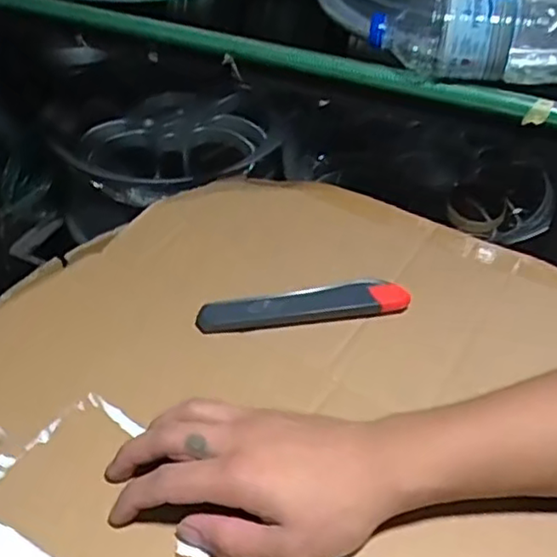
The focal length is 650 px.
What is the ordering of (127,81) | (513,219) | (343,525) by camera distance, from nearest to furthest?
(343,525), (513,219), (127,81)

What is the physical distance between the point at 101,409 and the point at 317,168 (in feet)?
2.368

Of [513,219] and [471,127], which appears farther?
[513,219]

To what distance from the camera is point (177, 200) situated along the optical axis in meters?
0.592

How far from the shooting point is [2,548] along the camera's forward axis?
36.8 centimetres

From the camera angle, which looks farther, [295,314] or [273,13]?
[273,13]

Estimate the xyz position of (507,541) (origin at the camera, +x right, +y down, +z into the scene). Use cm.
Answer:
(13.1, 15.1, 38.2)

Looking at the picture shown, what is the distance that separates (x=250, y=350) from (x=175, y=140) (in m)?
0.764

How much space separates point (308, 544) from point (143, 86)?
1086mm

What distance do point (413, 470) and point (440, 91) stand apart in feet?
1.297

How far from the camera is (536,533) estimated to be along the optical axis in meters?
0.386

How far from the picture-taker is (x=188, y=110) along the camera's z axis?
1281 mm

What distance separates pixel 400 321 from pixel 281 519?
21.6 cm

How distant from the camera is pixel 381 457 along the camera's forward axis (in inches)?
14.32

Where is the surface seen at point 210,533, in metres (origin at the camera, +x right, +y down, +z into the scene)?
(-0.038, 0.142, 0.362)

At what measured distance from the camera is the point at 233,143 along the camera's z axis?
3.834 ft

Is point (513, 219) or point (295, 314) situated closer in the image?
point (295, 314)

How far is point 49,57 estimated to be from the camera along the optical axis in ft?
4.153

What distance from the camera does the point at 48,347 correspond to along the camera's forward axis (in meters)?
0.485

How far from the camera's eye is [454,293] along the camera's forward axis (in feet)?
1.748

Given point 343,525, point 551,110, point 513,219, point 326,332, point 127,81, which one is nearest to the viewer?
point 343,525

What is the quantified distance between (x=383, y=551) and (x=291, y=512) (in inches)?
2.49

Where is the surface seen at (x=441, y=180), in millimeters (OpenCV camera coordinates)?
(271, -164, 1092)
